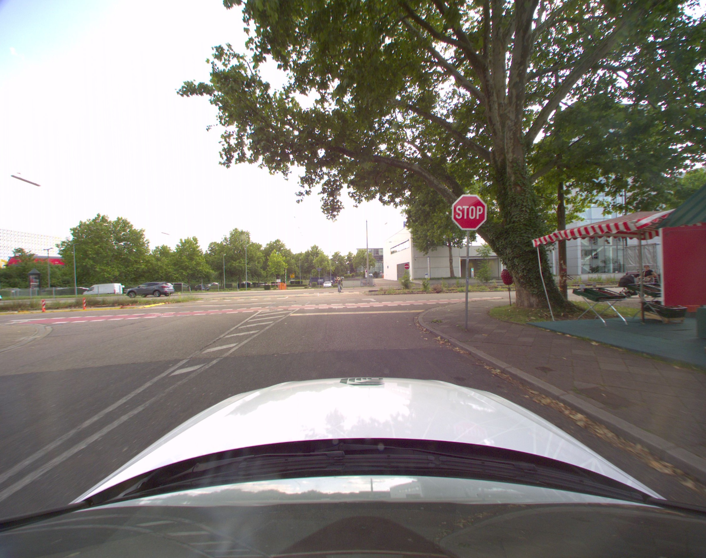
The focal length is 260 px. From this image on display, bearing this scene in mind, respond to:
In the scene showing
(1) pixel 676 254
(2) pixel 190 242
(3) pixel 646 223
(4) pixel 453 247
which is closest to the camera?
(1) pixel 676 254

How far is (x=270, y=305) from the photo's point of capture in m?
15.0

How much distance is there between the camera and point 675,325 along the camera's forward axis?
587 cm

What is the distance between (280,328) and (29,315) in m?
17.6

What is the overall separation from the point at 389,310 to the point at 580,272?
4457 cm

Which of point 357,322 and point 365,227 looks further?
point 365,227

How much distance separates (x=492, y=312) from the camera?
8885 millimetres

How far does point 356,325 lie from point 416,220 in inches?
221

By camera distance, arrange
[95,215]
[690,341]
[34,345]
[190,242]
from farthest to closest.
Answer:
[190,242] → [95,215] → [34,345] → [690,341]

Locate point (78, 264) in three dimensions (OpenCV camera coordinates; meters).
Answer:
(-49.87, -2.26, 47.04)

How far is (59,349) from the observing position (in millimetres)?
6519

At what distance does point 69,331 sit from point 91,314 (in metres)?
6.37

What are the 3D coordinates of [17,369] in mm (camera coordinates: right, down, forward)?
(-6417, 1721, 4982)

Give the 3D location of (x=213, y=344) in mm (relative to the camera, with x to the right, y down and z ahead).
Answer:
(-3379, 1550, 6169)

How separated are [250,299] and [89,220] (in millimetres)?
55645

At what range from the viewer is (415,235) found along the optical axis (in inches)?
1647

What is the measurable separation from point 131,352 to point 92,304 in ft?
61.6

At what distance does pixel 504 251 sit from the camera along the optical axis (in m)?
8.86

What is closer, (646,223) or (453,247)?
(646,223)

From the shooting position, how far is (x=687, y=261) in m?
4.29

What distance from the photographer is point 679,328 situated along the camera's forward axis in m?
5.52

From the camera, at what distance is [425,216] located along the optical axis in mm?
11359

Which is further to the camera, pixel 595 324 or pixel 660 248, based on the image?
pixel 595 324
